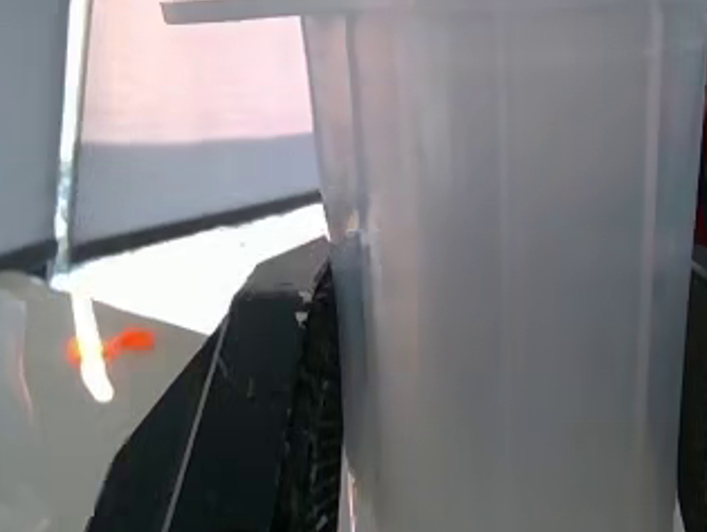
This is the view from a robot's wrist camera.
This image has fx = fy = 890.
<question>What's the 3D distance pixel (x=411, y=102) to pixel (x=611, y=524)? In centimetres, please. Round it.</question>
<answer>~5 centimetres</answer>
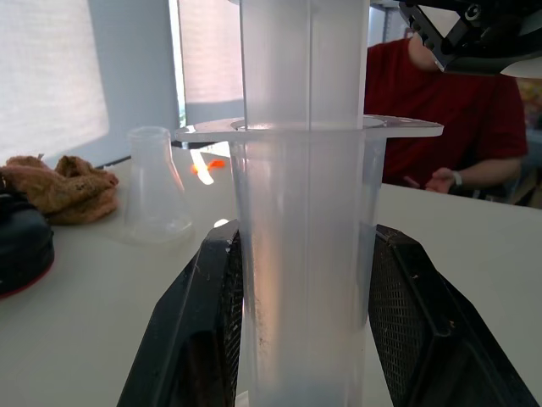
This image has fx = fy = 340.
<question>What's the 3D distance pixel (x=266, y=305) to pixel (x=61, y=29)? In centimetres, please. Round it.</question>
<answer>~87 centimetres</answer>
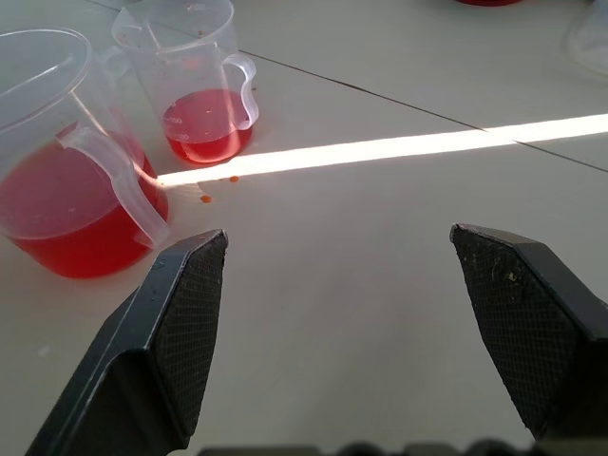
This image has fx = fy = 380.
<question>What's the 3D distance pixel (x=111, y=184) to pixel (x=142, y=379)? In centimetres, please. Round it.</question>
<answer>~14 centimetres</answer>
